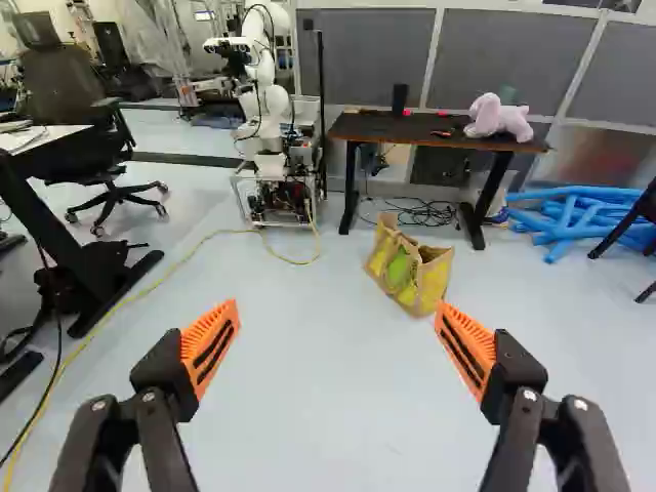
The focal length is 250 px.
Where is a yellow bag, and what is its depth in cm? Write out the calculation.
Position in the image: (404, 282)
Opposite edges: (374, 246), (445, 289)
Span in the image = sqrt((445 - 374)**2 + (289 - 246)**2) = 83 px
Real span ~ 42.9 cm
Depth = focal length * real span / span in the image = 250 * 42.9 / 83 = 129.2 cm
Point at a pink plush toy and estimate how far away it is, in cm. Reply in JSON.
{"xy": [490, 117], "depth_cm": 114.5}
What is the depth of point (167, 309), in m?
1.224
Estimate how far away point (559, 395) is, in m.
0.915
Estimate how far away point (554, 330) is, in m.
1.124
